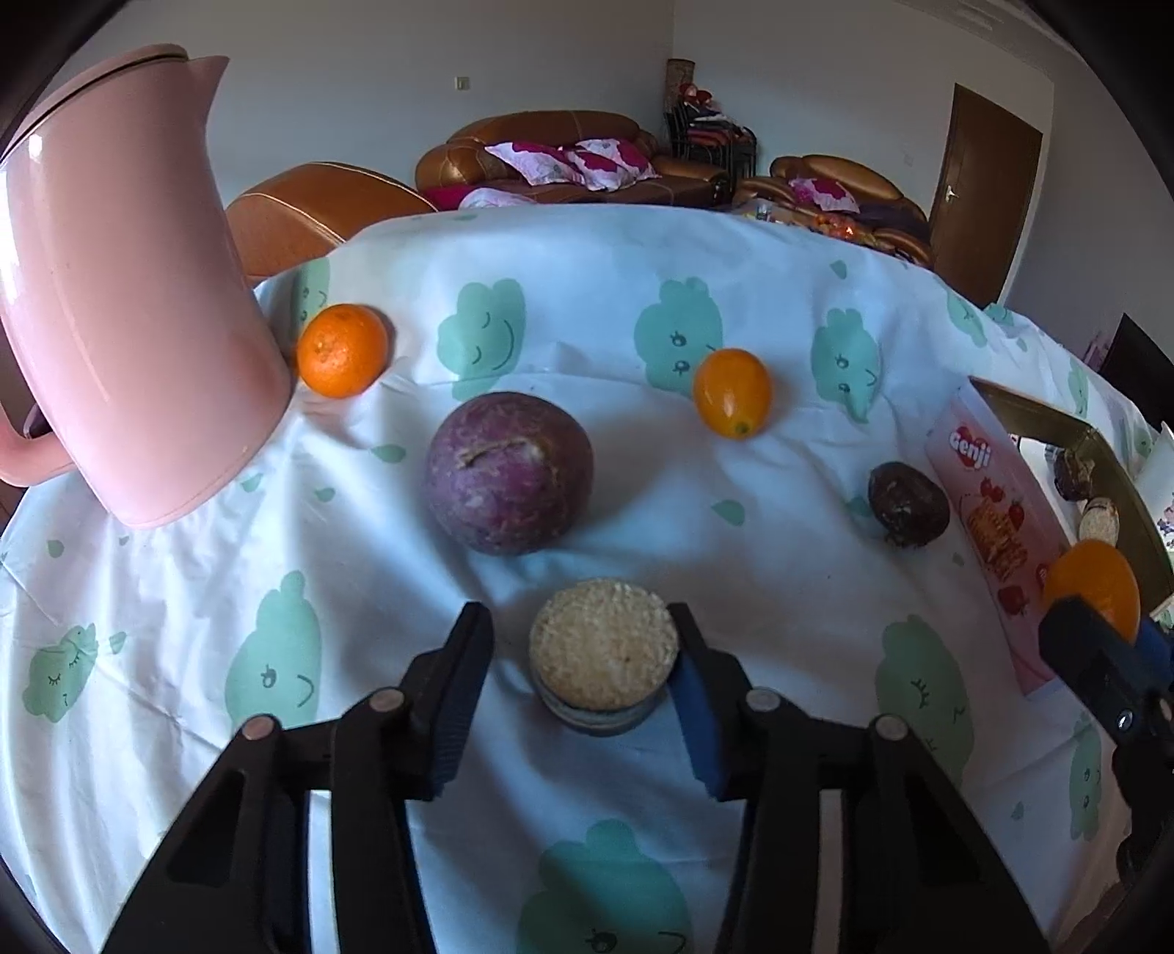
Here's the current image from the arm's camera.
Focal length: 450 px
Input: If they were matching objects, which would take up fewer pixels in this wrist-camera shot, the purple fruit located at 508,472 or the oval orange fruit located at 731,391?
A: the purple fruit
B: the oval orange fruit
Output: B
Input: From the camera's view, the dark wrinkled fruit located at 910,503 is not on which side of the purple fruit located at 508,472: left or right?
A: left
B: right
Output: A
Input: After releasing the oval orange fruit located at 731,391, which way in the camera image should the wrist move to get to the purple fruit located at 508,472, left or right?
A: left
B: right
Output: A
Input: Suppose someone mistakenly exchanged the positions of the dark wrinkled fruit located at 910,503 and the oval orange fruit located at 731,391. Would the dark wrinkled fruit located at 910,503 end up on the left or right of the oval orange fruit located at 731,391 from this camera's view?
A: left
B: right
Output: A
